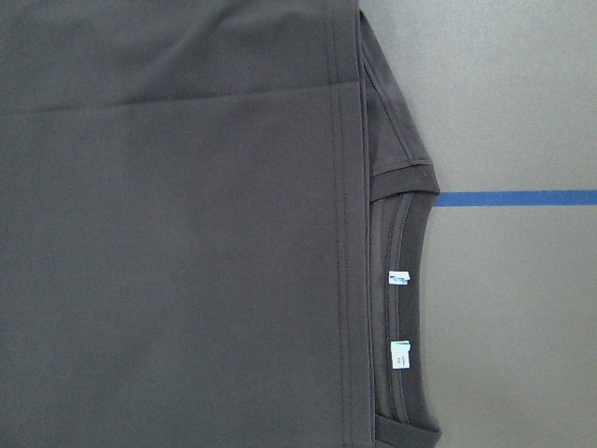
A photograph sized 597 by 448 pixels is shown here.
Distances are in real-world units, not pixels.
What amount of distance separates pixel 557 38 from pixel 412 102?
0.330 feet

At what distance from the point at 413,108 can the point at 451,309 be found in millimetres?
141

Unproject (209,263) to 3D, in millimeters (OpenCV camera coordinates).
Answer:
(-67, 30, 319)

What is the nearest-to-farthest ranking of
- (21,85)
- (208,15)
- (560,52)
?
(560,52), (208,15), (21,85)

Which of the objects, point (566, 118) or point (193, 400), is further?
point (193, 400)

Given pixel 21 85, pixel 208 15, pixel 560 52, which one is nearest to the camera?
pixel 560 52

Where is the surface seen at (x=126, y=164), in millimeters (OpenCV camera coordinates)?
(-131, -44, 326)

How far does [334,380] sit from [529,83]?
0.797ft

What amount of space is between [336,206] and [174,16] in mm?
184

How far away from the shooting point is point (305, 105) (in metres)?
0.304

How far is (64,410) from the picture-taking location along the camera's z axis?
1.114 feet

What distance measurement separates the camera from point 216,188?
1.040ft

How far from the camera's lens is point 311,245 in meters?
0.308

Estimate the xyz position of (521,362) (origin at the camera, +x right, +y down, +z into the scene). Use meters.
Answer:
(0.151, 0.095, 0.294)

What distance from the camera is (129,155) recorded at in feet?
1.068

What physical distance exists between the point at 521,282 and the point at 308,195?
15.7 cm

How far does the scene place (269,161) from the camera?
1.018 ft

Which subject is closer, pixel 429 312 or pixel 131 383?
pixel 429 312

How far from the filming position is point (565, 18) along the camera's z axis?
0.925 feet

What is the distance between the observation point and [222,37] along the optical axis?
0.313 meters

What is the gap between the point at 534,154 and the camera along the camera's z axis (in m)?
0.288

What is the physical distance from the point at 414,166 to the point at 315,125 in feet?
0.243

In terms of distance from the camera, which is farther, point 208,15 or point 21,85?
point 21,85
